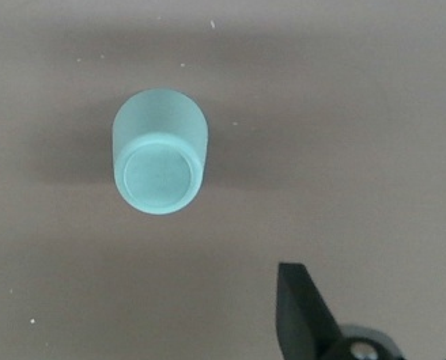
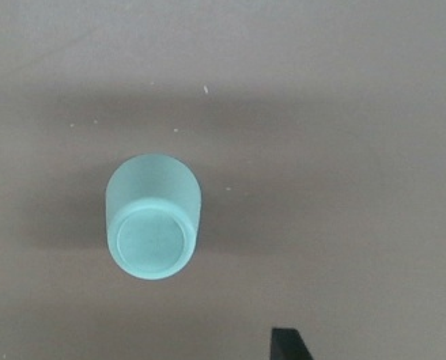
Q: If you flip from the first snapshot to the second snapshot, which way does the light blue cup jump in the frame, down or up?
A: Down.
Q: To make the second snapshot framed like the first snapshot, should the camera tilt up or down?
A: Down.
